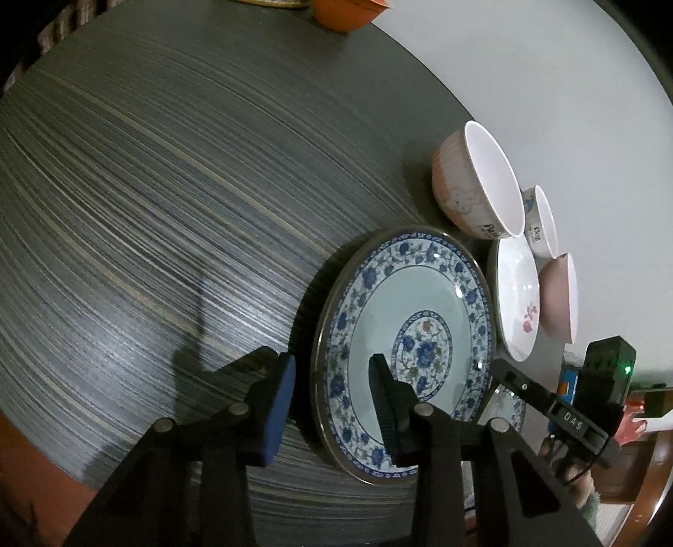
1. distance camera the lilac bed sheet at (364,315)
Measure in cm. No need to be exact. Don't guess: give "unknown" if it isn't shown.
unknown
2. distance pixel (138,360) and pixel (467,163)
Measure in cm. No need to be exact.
26
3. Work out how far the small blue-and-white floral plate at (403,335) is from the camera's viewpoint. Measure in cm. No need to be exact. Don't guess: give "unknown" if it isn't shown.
18
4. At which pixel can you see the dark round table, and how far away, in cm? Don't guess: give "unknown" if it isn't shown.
(147,189), 11 centimetres
